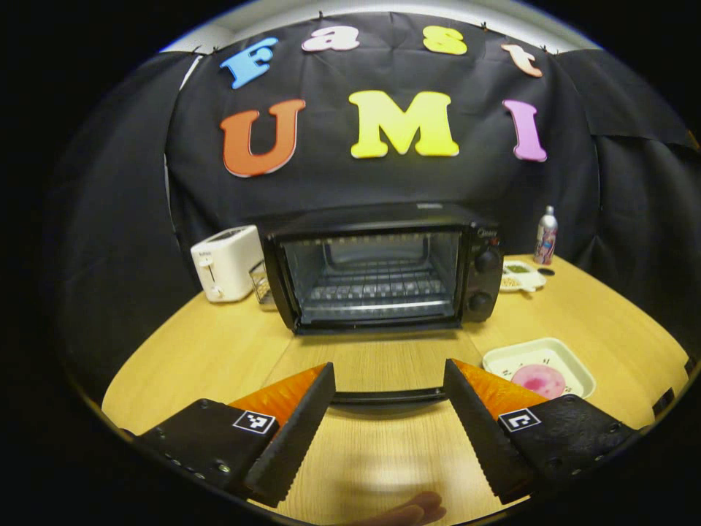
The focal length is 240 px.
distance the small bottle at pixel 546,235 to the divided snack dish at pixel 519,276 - 18.2 centimetres
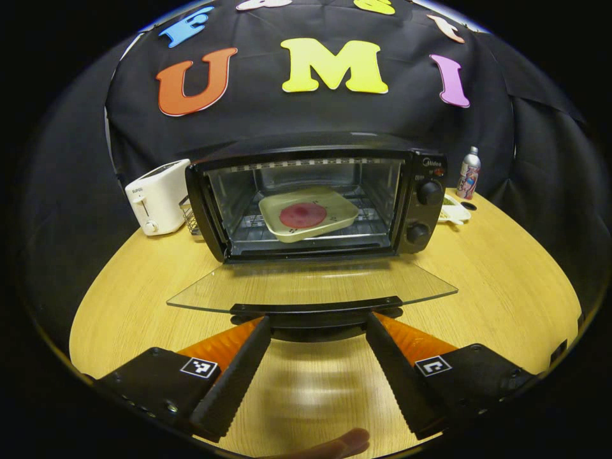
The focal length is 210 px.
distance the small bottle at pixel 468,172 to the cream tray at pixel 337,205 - 41.9 centimetres
